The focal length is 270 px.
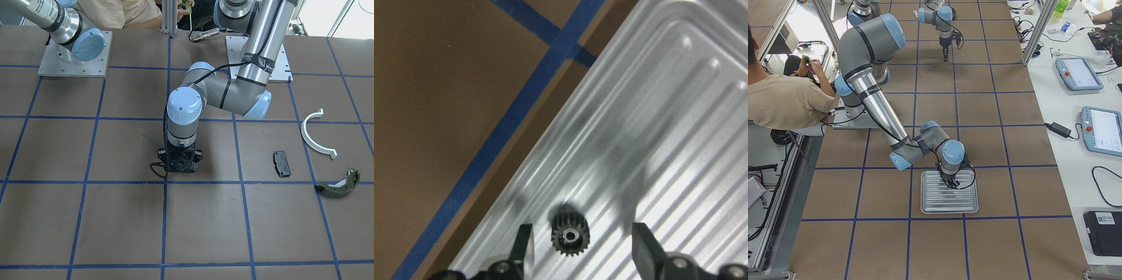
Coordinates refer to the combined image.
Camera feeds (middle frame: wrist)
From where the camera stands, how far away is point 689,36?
135mm

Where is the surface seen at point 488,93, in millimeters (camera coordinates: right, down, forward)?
(-40, -24, 144)

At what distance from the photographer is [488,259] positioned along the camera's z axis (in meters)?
0.159

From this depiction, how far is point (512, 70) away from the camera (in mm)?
141

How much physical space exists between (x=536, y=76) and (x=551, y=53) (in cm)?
1.4

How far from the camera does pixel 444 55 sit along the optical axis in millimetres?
140

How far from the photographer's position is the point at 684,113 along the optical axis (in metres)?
0.142

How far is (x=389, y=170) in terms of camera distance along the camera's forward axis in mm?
153

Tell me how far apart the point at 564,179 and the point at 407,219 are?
9.6cm

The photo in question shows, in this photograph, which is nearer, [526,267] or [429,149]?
[526,267]

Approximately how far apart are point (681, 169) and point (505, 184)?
0.098 meters

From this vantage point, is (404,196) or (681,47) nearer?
(681,47)

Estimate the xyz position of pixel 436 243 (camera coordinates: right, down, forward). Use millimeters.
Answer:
(-77, 63, 161)

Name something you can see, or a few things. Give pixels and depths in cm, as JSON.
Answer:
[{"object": "ribbed metal tray", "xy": [677, 116], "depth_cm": 14.3}]

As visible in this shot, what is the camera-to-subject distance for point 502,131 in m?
0.147

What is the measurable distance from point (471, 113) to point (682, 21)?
11.8 centimetres

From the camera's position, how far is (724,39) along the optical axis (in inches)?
5.26
